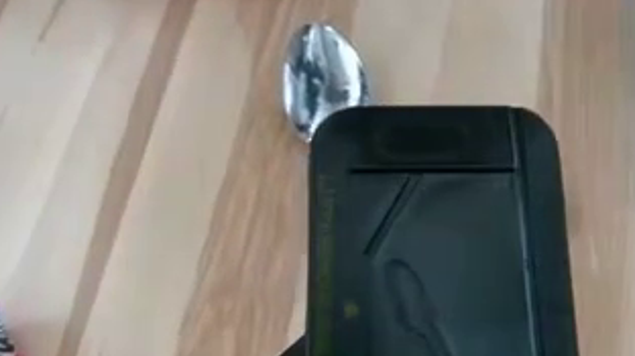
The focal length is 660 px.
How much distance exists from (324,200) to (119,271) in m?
0.24

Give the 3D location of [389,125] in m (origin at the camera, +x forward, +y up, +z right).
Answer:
(0.081, 0.006, 0.009)

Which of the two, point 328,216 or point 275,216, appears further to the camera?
point 275,216

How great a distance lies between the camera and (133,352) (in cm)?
27.2

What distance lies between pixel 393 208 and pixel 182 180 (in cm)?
24.4

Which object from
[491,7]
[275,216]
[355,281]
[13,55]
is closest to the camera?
[355,281]

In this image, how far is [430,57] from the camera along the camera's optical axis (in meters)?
0.31

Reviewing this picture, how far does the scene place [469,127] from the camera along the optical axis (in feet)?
0.26

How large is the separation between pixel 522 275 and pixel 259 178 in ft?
0.77

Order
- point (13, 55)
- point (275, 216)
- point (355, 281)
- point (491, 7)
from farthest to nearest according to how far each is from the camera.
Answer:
point (13, 55) > point (491, 7) > point (275, 216) > point (355, 281)

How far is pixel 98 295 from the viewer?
289 millimetres

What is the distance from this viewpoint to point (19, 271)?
0.31 m

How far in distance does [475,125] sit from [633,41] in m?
0.24

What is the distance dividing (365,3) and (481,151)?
0.27 metres

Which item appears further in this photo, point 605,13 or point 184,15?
point 184,15

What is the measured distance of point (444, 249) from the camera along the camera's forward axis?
7.3cm

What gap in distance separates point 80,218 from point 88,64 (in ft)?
0.30

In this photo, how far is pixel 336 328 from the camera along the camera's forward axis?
7.0cm

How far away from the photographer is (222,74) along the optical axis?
33.5 cm

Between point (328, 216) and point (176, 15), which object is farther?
point (176, 15)

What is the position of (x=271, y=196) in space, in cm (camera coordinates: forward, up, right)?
(29.3, -0.8, -2.0)

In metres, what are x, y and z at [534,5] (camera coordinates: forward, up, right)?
(0.309, 0.080, 0.100)

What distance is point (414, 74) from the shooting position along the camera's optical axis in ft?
1.00
